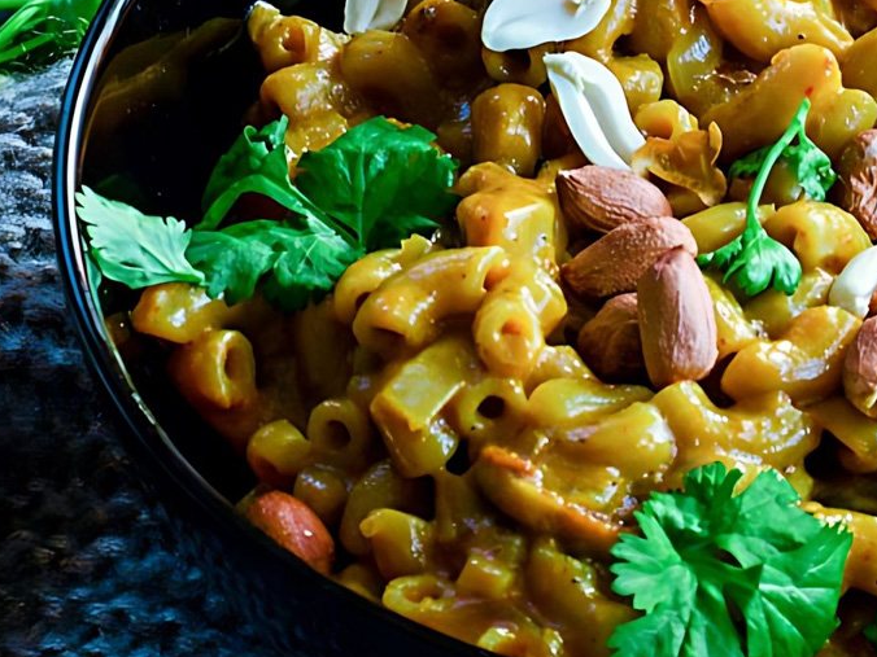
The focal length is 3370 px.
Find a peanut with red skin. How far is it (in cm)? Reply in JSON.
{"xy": [677, 320], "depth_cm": 36.6}
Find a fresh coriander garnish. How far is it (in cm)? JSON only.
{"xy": [312, 200], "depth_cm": 39.3}
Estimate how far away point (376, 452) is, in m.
0.376
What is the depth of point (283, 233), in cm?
38.9
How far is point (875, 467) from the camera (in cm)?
37.2
